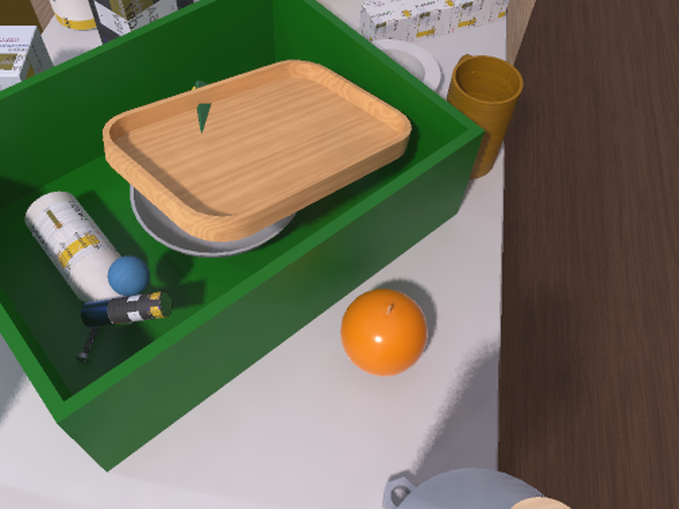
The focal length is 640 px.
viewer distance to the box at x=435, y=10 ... 30.2 inches
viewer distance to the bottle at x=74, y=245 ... 21.6 inches
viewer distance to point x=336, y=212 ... 25.3 inches
